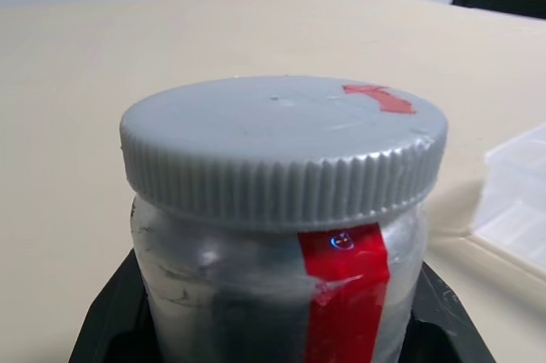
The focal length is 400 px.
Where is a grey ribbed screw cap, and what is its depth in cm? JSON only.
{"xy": [286, 152], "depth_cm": 5.7}
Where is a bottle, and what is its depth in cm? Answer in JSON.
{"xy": [279, 224], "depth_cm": 5.9}
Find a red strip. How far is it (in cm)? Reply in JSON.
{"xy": [348, 257], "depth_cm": 6.2}
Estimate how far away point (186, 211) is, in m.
0.063
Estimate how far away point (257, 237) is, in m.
0.062
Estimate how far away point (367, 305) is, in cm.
6.5
